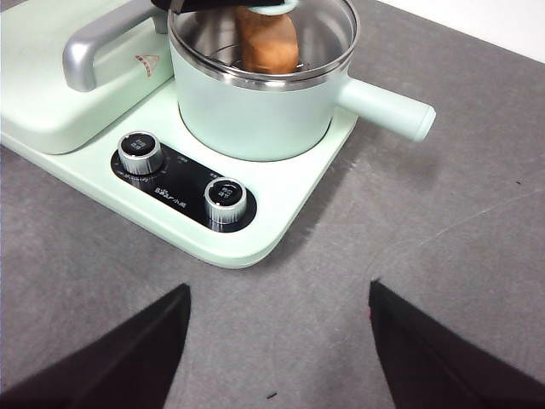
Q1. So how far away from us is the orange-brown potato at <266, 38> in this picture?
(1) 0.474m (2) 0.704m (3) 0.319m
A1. (3)

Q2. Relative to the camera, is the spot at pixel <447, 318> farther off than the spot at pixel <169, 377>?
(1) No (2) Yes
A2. (2)

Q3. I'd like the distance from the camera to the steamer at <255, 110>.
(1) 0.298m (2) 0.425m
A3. (1)

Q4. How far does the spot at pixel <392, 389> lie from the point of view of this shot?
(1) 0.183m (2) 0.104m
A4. (2)

